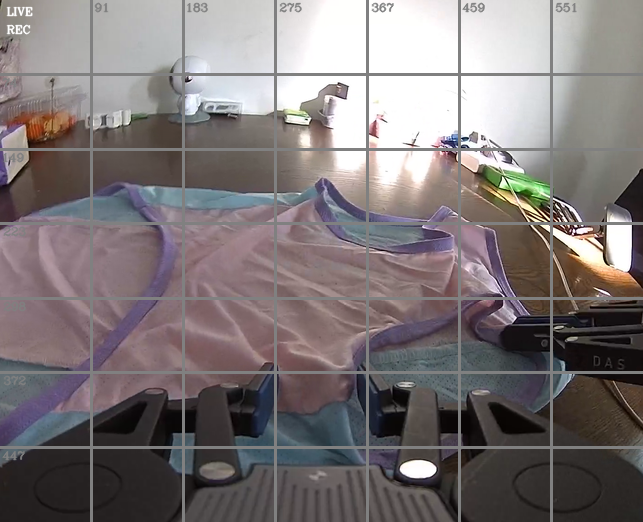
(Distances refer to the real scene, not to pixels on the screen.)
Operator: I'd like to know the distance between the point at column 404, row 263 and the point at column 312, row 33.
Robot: 57.2 cm
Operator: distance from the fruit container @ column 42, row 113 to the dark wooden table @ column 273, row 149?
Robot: 47.9 cm
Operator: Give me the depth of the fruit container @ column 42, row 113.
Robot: 45.3 cm
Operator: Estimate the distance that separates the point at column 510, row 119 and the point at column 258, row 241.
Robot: 79.0 cm
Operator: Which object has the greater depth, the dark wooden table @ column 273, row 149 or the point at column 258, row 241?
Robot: the dark wooden table @ column 273, row 149
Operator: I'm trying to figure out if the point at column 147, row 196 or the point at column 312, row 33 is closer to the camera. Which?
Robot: the point at column 147, row 196
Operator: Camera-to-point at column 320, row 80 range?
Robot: 66.6 cm
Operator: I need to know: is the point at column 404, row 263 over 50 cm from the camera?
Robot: nope
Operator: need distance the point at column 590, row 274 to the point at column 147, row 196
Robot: 53.5 cm
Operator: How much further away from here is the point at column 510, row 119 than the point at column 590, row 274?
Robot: 37.7 cm
